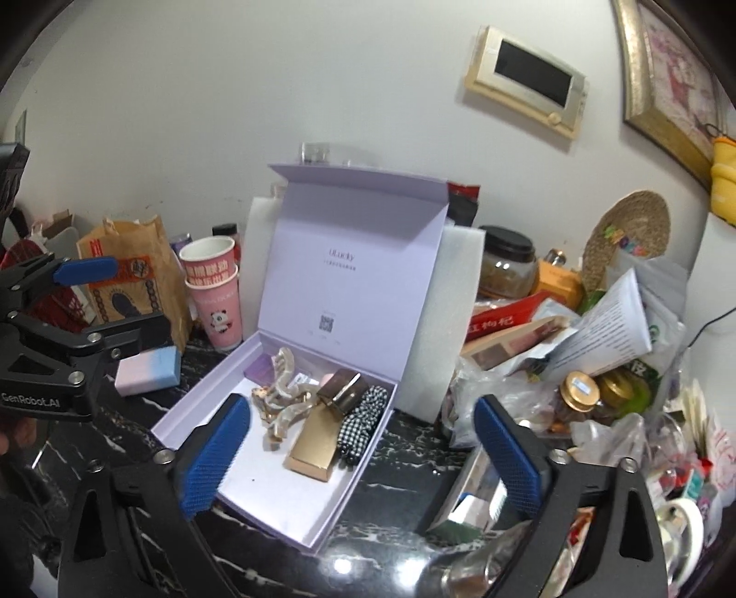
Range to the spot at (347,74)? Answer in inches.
15.3
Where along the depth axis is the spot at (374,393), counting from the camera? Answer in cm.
32.2
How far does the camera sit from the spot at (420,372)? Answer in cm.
33.5
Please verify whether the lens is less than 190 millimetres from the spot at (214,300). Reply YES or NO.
NO
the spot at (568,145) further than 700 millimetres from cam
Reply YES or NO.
NO
